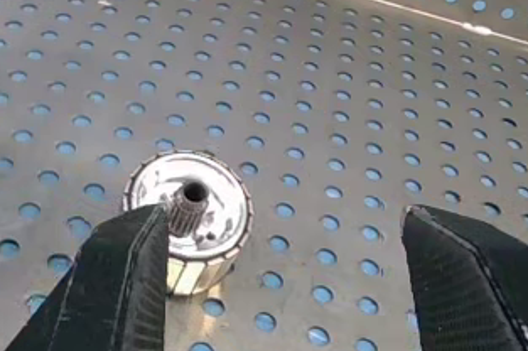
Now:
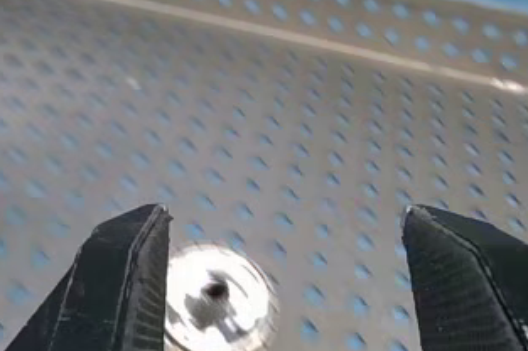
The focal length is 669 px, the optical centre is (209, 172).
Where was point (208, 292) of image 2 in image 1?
[184, 193]
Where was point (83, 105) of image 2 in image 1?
[51, 20]
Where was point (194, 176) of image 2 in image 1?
[166, 94]
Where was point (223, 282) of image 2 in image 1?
[199, 186]
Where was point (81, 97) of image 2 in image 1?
[49, 11]
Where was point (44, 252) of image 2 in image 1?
[10, 160]
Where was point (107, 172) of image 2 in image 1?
[76, 86]
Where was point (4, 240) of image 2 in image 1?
out of view
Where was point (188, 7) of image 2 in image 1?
out of view
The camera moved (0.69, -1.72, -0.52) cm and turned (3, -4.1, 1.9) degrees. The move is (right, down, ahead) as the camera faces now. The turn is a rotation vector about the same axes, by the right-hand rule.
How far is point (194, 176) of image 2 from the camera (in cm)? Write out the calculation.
Same point in image 1: (166, 94)
Lens distortion: small
Without the rotation = (166, 94) rotated by (-3, 4.1, -1.9) degrees = (212, 130)
Shift in y = 130 - 176 = -46 px
Pixels from centre = 130 - 172 = -42 px
Depth = (focal length * move down - pixels from centre * move ahead) / shift = (669 * (-1.72) - (-42) * (-0.52)) / (-46) = (-1150.68 - 21.84) / (-46) = -1172.52 / (-46) = 25.5 cm
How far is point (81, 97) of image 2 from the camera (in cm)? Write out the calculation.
Same point in image 1: (49, 11)
Lens distortion: small
Without the rotation = (49, 11) rotated by (-3, 4.1, -1.9) degrees = (96, 54)
Shift in y = 54 - 97 = -43 px
Pixels from centre = 54 - 172 = -118 px
Depth = (focal length * move down - pixels from centre * move ahead) / shift = (669 * (-1.72) - (-118) * (-0.52)) / (-43) = (-1150.68 - 61.36) / (-43) = -1212.04 / (-43) = 28.2 cm
